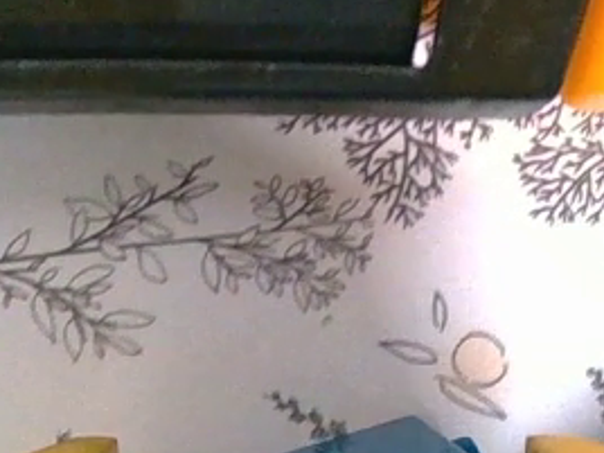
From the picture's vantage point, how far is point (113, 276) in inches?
4.63

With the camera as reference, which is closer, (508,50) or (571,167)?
(508,50)

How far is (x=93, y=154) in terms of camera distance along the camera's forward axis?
11.8cm

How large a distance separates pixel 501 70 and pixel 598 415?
0.057 m

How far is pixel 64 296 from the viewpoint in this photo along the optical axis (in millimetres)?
117

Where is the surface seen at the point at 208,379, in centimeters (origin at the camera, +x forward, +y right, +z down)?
(11.8, -1.2, 2.0)

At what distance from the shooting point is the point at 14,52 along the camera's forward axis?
87mm

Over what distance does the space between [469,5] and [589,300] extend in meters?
0.056

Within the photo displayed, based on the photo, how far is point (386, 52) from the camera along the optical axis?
8.8 centimetres

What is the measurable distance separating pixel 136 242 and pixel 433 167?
0.042 m

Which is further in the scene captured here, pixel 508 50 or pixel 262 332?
pixel 262 332

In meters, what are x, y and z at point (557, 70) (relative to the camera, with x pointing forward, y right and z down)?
(0.088, 0.026, -0.016)

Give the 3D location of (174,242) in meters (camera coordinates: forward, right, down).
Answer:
(0.118, -0.017, 0.002)

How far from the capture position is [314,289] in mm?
119

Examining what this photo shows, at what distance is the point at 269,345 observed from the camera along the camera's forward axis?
11.8 cm

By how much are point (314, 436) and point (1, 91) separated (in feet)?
0.196

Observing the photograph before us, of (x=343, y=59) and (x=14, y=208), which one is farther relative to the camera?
(x=14, y=208)

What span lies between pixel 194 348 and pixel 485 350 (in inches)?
1.54

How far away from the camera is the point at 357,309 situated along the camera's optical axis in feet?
0.392

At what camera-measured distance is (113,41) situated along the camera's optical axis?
0.087 metres

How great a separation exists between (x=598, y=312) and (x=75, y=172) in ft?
0.242
